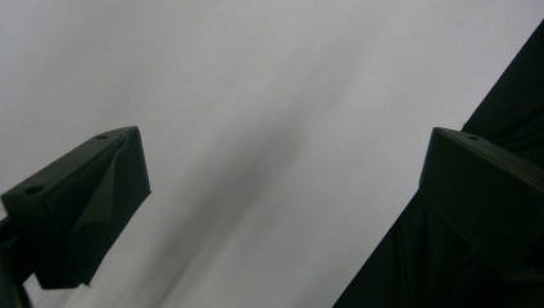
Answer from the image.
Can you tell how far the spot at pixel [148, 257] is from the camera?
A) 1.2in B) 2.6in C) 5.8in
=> C
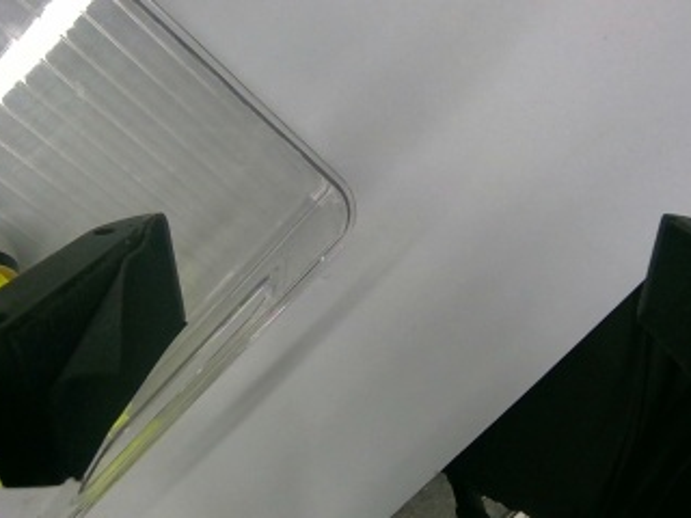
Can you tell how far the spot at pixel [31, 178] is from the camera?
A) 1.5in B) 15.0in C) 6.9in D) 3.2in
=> C
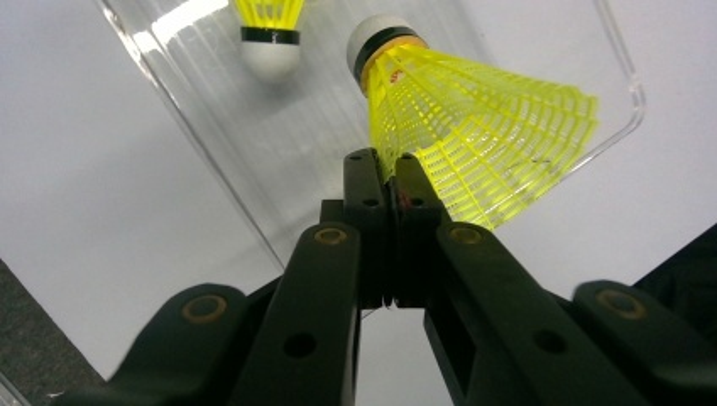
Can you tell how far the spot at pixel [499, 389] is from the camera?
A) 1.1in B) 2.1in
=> B
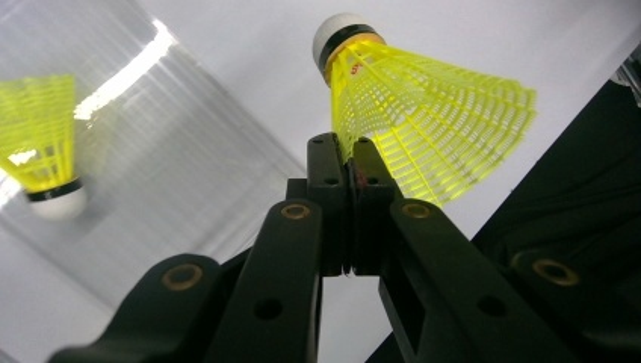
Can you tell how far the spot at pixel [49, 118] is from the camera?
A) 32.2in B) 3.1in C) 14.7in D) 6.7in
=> D
